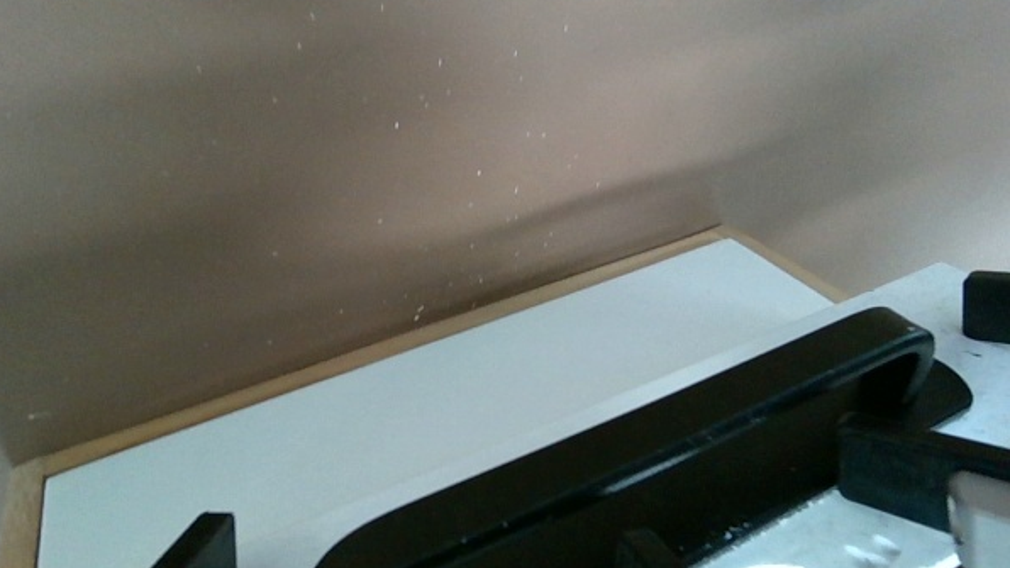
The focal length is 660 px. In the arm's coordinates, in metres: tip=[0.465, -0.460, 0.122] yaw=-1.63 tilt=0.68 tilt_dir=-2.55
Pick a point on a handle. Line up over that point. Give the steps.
Handle: pixel (638, 451)
Spot straight below the gripper: (431, 528)
Offset right in the picture ~ 0.039 m
Offset up in the picture ~ 0.033 m
Picture right, in the arm's axes = (cos(yaw), sin(yaw)) = (cos(-1.63), sin(-1.63)) = (-0.059, -0.998)
Picture up, in the arm's axes = (-sin(yaw), cos(yaw)) = (0.998, -0.059)
Move = offset right * picture right + offset up * picture up = 0.039 * (-0.059, -0.998) + 0.033 * (0.998, -0.059) = (0.031, -0.041) m
New position = tip + move = (0.465, -0.460) + (0.031, -0.041) = (0.496, -0.501) m
Length of the move = sqrt(0.031**2 + (-0.041)**2) = 0.051 m
Lined up already (within 0.02 m)? 0.051 >= 0.02, so no
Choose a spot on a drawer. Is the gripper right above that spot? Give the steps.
Drawer: pixel (436, 428)
Spot straight below the gripper: (431, 528)
Offset right in the picture ~ 0.032 m
Offset up in the picture ~ -0.053 m (as if seen from straight overhead; perspective puts the point's pixel above the landing spot)
Picture right, in the arm's axes = (cos(yaw), sin(yaw)) = (cos(-1.63), sin(-1.63)) = (-0.059, -0.998)
Picture up, in the arm's axes = (-sin(yaw), cos(yaw)) = (0.998, -0.059)
Move = offset right * picture right + offset up * picture up = 0.032 * (-0.059, -0.998) + (-0.053) * (0.998, -0.059) = (-0.055, -0.029) m
New position = tip + move = (0.465, -0.460) + (-0.055, -0.029) = (0.410, -0.489) m
Length of the move = sqrt((-0.055)**2 + (-0.029)**2) = 0.062 m
Lined up (within 0.02 m)? 0.062 >= 0.02, so no
